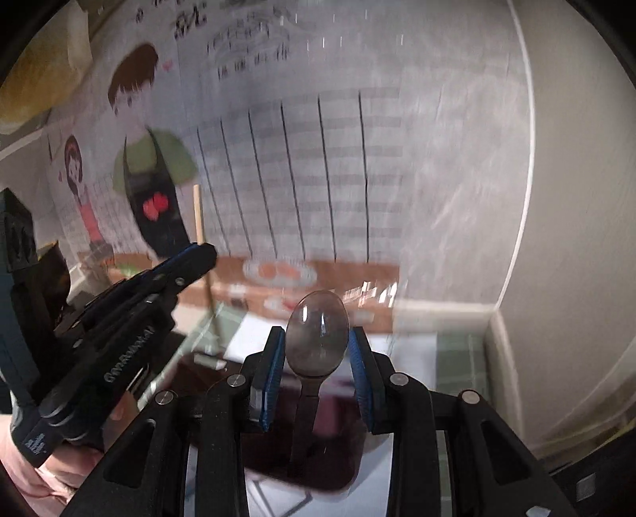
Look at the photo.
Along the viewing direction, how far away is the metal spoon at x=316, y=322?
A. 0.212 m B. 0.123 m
B. 0.123 m
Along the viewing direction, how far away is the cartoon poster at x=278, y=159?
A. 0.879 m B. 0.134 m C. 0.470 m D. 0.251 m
D. 0.251 m
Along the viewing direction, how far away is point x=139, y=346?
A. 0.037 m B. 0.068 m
B. 0.068 m
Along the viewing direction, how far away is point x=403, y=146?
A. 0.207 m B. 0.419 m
A. 0.207 m
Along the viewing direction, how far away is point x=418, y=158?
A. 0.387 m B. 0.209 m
B. 0.209 m
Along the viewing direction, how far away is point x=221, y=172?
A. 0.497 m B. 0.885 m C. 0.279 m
C. 0.279 m
